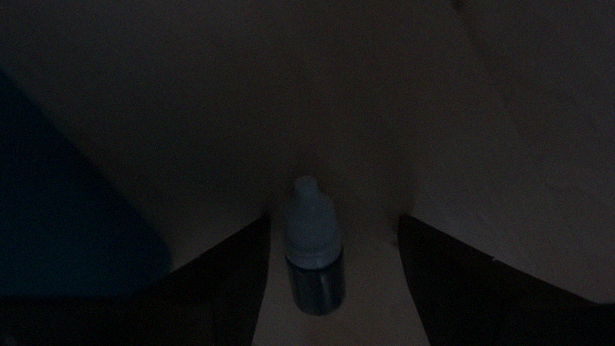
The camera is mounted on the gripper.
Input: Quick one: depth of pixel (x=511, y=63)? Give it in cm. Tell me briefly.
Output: 8.1cm or so.
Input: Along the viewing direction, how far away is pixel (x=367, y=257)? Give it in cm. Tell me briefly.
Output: It's roughly 11.9cm from the lens.
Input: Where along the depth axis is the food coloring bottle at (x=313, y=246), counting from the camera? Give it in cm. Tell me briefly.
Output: Its depth is about 8.9cm.
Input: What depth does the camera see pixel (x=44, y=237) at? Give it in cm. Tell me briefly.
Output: That's 7.5cm.
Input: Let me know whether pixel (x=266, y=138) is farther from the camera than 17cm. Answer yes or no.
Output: No.
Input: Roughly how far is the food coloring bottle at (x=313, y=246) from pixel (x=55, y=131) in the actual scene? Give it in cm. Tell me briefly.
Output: I'd say 7.8cm.
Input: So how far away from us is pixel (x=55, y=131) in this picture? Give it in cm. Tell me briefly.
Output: Roughly 9.0cm.
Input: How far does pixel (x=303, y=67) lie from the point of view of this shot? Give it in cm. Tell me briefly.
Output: I'd estimate 8.2cm.
